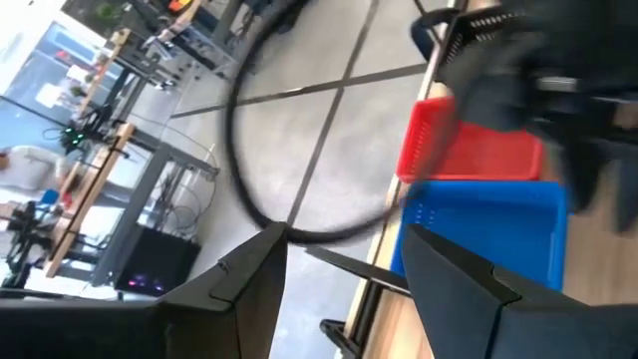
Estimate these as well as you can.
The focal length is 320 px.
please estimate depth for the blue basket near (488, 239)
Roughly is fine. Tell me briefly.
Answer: 37cm or so.
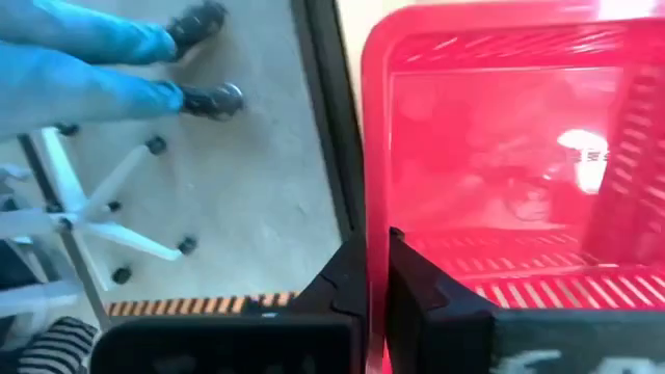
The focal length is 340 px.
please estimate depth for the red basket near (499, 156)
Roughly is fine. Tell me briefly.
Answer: 16cm or so.
